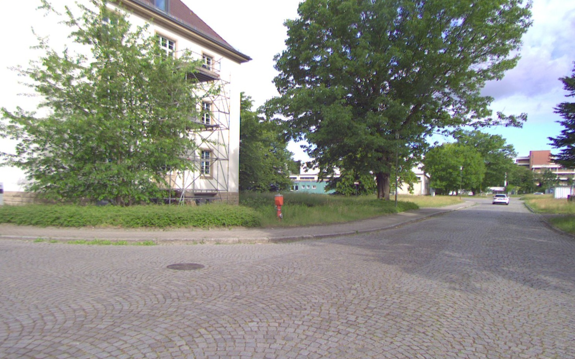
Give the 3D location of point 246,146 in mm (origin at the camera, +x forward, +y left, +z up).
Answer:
(45638, 4881, 3728)

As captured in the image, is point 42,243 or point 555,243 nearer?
point 42,243

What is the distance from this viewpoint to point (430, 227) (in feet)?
54.0

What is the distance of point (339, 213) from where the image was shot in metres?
19.5

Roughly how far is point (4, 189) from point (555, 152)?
98.2 feet

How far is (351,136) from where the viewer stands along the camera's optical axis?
25044 millimetres

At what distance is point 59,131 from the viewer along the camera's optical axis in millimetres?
14423

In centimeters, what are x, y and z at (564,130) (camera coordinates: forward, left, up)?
(2278, -1517, 258)

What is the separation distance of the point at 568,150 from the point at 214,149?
2204cm

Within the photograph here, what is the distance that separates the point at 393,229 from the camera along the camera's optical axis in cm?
1606

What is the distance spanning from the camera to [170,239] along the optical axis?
11.4m

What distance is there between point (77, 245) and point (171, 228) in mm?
3235

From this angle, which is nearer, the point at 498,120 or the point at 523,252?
the point at 523,252

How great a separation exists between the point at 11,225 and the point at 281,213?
391 inches

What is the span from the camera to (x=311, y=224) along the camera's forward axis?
1580 centimetres

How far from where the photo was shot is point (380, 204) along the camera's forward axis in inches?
1040

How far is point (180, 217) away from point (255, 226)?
2.72m

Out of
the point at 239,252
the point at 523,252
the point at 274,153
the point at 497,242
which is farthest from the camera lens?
the point at 274,153

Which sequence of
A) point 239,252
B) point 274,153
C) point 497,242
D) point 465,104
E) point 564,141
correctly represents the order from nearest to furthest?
point 239,252 < point 497,242 < point 564,141 < point 465,104 < point 274,153

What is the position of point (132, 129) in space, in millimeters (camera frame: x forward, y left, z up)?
(15548, 6324, 1964)

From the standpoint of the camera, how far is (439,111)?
29879 millimetres

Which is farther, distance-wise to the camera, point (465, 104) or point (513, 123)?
point (465, 104)

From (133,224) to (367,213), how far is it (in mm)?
12338
